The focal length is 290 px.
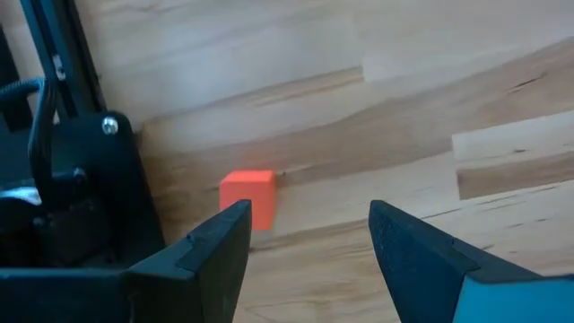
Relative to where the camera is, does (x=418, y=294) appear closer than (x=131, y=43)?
Yes

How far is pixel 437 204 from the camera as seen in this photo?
0.193 meters

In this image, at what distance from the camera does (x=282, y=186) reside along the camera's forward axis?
0.643ft

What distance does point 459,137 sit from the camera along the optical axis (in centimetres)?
18.5

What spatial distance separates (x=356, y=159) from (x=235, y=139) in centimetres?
8.1

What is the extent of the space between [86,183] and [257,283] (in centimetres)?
13.0

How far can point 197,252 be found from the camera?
0.216ft

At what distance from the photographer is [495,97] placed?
0.180 m

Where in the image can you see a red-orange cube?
(248, 195)

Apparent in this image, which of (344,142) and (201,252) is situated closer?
(201,252)

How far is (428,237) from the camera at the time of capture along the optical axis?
0.076 m

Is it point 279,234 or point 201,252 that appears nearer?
point 201,252

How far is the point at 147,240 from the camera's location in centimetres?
18.9

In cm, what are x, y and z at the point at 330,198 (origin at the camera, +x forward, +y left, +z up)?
(19.6, -2.8, -2.3)

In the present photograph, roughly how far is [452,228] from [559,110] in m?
0.097

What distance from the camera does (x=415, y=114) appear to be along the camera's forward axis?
0.184 m

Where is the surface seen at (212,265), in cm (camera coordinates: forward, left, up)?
(6.3, 1.7, -2.2)

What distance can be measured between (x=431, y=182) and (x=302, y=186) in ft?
0.279
